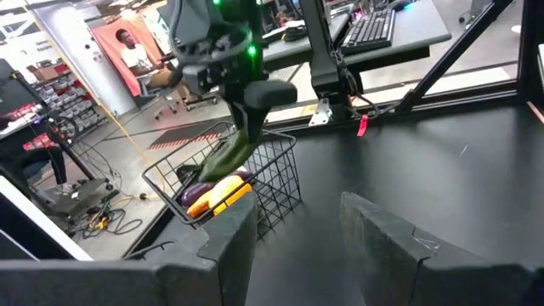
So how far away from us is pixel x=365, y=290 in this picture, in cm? Approximately 8.3 cm.
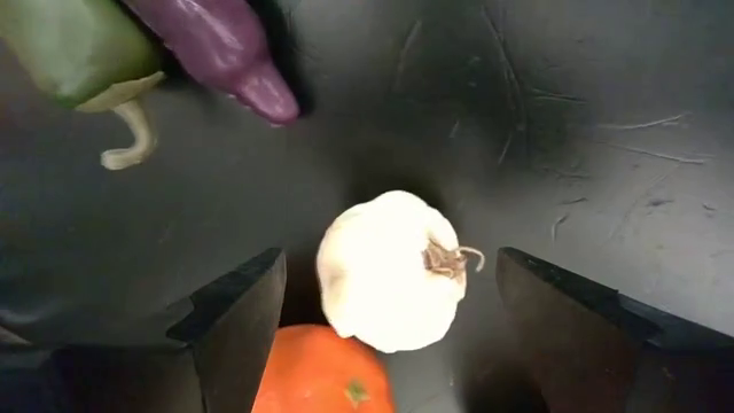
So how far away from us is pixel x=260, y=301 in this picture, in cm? Approximately 8.6 cm.
